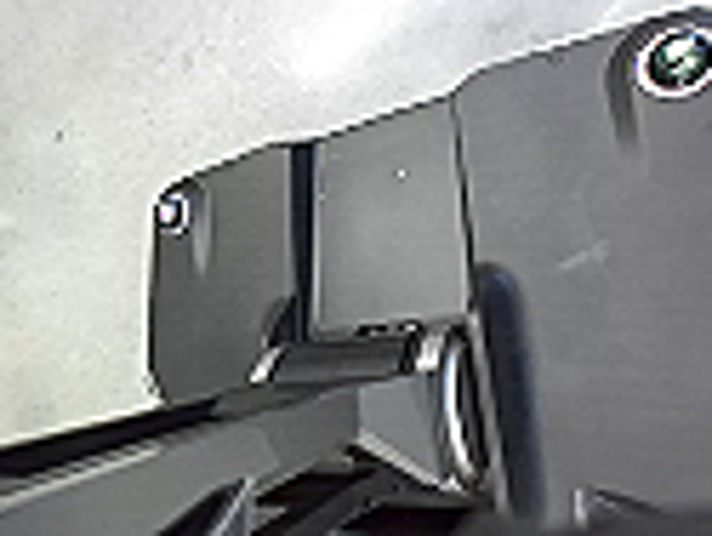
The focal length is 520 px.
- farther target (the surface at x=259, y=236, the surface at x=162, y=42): the surface at x=162, y=42
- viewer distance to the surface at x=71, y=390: 112.2 cm
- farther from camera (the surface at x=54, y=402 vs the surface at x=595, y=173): the surface at x=54, y=402
